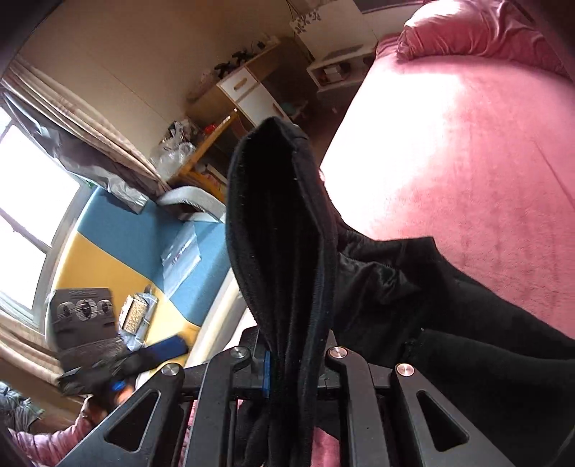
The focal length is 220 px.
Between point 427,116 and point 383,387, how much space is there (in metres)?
0.495

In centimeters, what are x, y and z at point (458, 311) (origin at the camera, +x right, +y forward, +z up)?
(15.9, 15.2, -5.7)

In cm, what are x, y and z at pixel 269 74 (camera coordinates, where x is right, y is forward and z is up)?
(-12.8, 134.2, 140.0)

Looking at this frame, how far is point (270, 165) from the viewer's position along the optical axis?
0.243ft

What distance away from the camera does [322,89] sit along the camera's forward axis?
124.1cm

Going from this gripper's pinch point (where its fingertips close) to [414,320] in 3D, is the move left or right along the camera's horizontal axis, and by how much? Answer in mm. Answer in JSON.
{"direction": "right", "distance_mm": 123}

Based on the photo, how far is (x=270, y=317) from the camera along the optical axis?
75mm

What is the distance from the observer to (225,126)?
1.005 meters

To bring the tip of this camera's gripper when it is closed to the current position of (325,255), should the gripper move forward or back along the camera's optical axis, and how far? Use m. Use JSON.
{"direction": "back", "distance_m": 0.063}

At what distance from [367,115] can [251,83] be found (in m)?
1.044

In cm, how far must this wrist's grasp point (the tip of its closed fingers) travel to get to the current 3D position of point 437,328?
15.1

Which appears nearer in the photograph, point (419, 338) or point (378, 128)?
point (419, 338)

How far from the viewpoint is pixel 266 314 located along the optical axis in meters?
0.075

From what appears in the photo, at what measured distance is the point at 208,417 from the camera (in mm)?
43

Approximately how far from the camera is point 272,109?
1233 millimetres

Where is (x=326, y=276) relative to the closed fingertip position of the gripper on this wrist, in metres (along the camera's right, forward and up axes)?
(0.011, -0.063, 0.028)

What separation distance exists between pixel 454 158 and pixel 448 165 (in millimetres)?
23

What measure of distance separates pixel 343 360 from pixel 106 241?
1254 millimetres

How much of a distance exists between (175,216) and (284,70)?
151.2 centimetres

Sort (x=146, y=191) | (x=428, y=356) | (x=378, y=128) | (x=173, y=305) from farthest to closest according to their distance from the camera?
1. (x=146, y=191)
2. (x=173, y=305)
3. (x=378, y=128)
4. (x=428, y=356)

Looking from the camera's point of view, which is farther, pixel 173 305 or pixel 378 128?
pixel 173 305

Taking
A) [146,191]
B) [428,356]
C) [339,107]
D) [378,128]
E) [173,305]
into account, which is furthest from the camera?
[339,107]

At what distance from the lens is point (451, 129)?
274 millimetres

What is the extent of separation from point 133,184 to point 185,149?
14.08 inches

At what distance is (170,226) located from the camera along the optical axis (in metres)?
1.110

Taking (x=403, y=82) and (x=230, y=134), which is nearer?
(x=403, y=82)

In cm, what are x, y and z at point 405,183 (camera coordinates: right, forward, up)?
(18.3, 29.0, 10.2)
